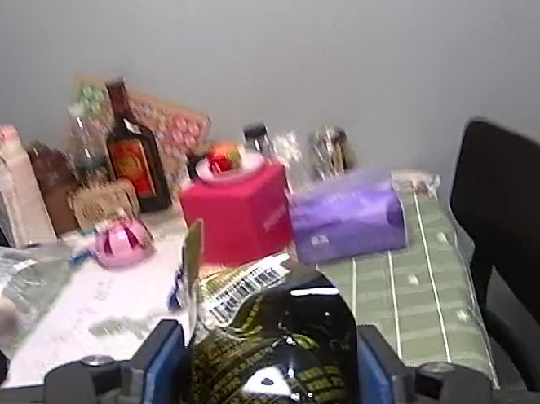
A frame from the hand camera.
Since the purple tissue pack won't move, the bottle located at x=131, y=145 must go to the right in the image to meet it.
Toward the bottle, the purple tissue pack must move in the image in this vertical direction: up.
